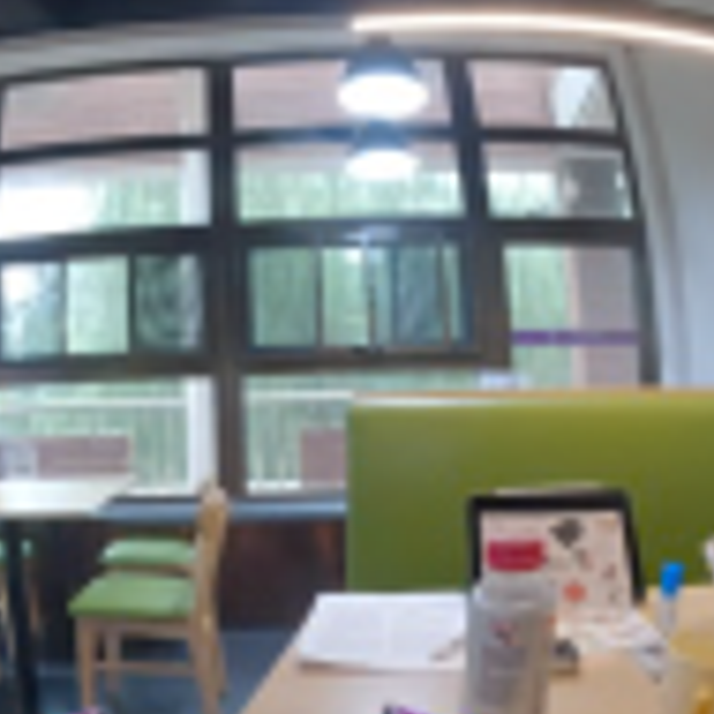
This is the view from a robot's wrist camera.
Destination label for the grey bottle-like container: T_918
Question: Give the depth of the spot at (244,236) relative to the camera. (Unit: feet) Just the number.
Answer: 10.9

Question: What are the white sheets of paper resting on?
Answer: On the table

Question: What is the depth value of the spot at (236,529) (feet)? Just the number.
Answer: 9.4

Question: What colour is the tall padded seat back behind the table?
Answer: The tall padded seat back is green.

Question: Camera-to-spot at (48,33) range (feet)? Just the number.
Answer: 10.0

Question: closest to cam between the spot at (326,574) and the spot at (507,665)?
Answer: spot at (507,665)

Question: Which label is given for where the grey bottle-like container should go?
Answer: The grey bottle-like container should go to T_918.

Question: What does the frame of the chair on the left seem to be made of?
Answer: Light-coloured wood

